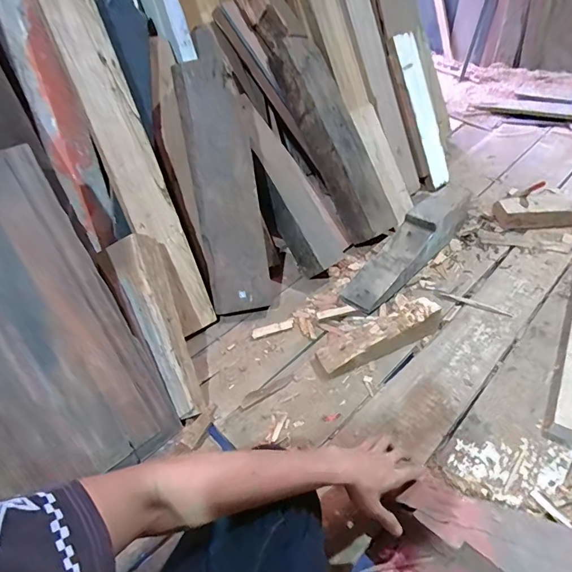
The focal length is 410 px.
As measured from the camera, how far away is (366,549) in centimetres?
64.2

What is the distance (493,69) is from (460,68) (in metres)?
0.184

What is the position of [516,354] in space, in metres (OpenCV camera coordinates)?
(0.519, 0.153, 0.913)

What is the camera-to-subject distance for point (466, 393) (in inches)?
33.23

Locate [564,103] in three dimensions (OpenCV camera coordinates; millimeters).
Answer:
(1330, -872, 1938)

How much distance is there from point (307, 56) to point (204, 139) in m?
0.467

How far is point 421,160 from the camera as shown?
1.451 m

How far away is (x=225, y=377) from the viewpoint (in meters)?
0.943

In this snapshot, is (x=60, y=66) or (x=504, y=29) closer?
(x=60, y=66)

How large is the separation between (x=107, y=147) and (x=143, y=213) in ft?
0.508

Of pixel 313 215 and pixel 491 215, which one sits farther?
pixel 491 215

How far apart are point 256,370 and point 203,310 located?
0.699 feet

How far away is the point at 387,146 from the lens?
136.4 centimetres

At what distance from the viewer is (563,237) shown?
1224 millimetres

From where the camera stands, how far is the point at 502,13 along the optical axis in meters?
2.212

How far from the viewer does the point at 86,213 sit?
886 mm

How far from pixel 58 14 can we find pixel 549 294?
49.55 inches

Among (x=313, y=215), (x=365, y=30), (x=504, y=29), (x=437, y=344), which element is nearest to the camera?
(x=437, y=344)

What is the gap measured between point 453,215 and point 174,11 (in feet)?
3.016

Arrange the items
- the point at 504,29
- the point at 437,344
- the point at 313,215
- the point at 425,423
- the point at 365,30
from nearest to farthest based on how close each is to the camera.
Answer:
the point at 425,423
the point at 437,344
the point at 313,215
the point at 365,30
the point at 504,29

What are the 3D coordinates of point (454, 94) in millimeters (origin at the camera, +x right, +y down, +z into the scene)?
(933, -1061, 2247)

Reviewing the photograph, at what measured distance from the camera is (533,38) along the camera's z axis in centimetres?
217.1

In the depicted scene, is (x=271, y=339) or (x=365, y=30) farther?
(x=365, y=30)
